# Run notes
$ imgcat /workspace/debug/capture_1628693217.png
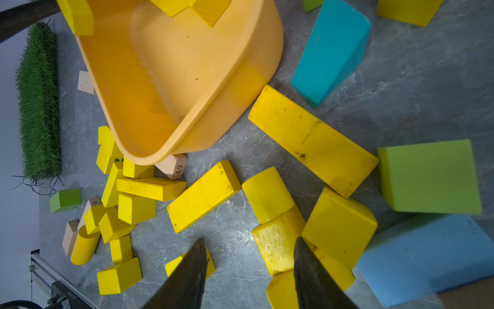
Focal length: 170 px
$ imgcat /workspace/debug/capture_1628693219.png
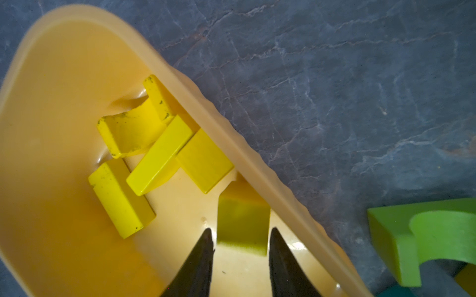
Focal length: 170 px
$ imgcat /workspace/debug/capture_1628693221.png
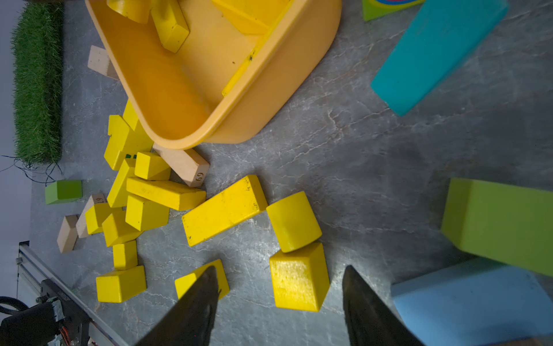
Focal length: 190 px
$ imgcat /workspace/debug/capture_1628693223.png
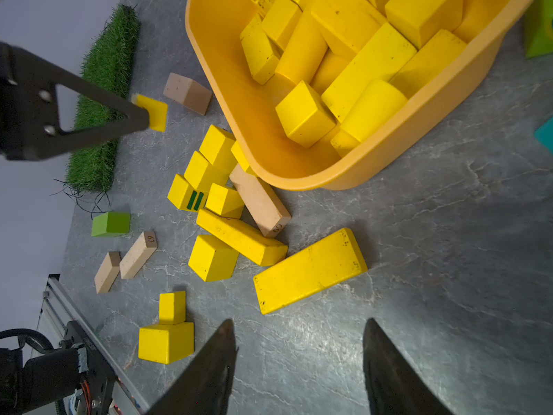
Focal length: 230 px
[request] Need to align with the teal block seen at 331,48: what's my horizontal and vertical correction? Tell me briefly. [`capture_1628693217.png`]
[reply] 1.9 inches to the right and 3.6 inches up, roughly.
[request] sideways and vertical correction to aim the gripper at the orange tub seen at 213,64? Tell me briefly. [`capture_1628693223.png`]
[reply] Jog 2.7 inches to the left and 3.8 inches up.
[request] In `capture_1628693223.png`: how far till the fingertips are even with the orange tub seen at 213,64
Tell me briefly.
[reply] Estimated 6.0 inches.
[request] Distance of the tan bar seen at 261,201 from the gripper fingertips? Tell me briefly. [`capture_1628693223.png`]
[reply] I'd put it at 4.8 inches.
